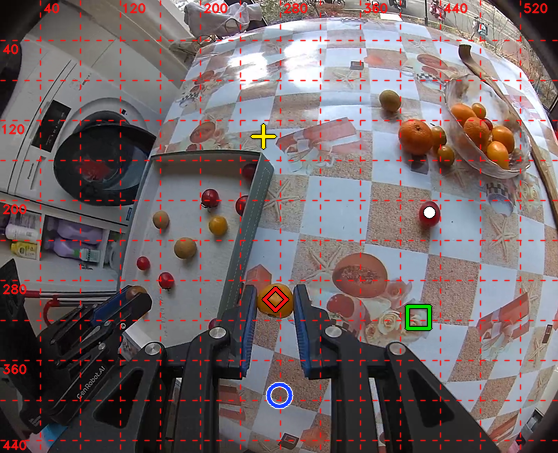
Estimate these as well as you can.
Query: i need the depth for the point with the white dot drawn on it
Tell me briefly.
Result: 15 centimeters from the camera.
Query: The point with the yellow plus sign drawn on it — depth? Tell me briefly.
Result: Around 25 centimeters.
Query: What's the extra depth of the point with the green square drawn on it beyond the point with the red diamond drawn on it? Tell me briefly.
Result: Looks like 4 centimeters.
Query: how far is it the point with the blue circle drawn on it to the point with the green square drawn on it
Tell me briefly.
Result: ~17 centimeters
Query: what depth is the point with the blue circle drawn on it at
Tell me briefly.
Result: Approximately 19 centimeters.
